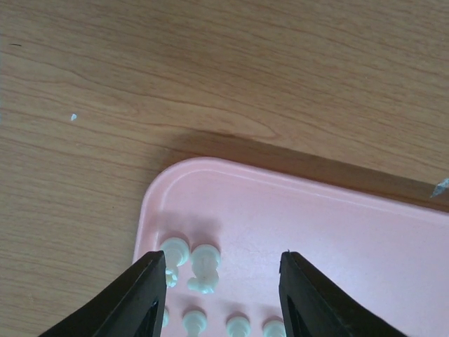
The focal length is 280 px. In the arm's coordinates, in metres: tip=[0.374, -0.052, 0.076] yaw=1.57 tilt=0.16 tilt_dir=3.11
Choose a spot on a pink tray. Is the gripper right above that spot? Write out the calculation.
Pink tray: pixel (382, 248)
Spot straight below the gripper: (223, 201)
Gap right in the image ~ 0.095 m
Gap up in the image ~ -0.030 m
Image right, in the arm's axes = (cos(yaw), sin(yaw)) = (cos(1.57), sin(1.57)) = (0.001, 1.000)
Image up, in the arm's axes = (-sin(yaw), cos(yaw)) = (-1.000, 0.001)
Move = gap right * image right + gap up * image up = 0.095 * (0.001, 1.000) + (-0.030) * (-1.000, 0.001) = (0.030, 0.095) m
Target = tip + move = (0.374, -0.052) + (0.030, 0.095) = (0.404, 0.043) m
Distance to move = sqrt(0.030**2 + 0.095**2) = 0.100 m
Lined up (within 0.02 m)? 0.100 >= 0.02, so no
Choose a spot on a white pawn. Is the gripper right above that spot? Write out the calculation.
White pawn: pixel (205, 258)
Spot straight below the gripper: (223, 201)
Gap right in the image ~ -0.011 m
Gap up in the image ~ -0.034 m
Image right, in the arm's axes = (cos(yaw), sin(yaw)) = (cos(1.57), sin(1.57)) = (0.001, 1.000)
Image up, in the arm's axes = (-sin(yaw), cos(yaw)) = (-1.000, 0.001)
Move = gap right * image right + gap up * image up = -0.011 * (0.001, 1.000) + (-0.034) * (-1.000, 0.001) = (0.034, -0.011) m
Target = tip + move = (0.374, -0.052) + (0.034, -0.011) = (0.408, -0.063) m
Distance to move = sqrt(0.034**2 + (-0.011)**2) = 0.036 m
Lined up (within 0.02 m)? 0.036 >= 0.02, so no
